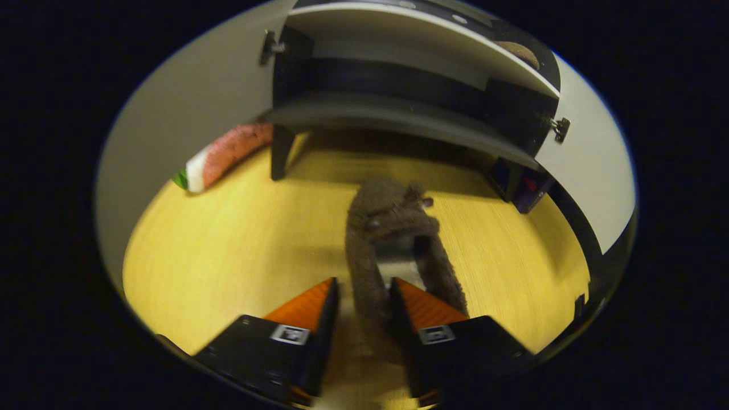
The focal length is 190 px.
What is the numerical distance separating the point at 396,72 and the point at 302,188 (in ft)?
1.250

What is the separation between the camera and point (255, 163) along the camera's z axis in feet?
0.993

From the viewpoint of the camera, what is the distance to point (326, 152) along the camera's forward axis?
348mm

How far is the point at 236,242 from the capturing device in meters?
0.191

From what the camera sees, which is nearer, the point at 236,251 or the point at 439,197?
the point at 236,251

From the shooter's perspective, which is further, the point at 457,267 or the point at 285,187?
the point at 285,187

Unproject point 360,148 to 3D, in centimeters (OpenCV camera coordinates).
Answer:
(-0.8, -14.3, 37.0)

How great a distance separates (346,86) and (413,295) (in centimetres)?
47.9

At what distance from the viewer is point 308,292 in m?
0.116

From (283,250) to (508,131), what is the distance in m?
0.544

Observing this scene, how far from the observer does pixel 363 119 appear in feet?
0.683

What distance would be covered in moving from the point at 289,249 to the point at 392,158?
0.278 meters

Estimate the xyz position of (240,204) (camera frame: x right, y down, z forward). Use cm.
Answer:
(-18.9, -0.6, 23.2)

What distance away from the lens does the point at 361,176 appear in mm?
304

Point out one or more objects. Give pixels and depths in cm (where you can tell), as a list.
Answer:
- shoe cabinet [410, 108]
- yellow wooden floor [239, 245]: 18.9 cm
- brown fuzzy shoe [393, 228]

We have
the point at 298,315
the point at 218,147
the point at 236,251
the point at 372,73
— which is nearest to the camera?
the point at 298,315

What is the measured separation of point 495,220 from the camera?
272mm

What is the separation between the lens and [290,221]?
0.742ft
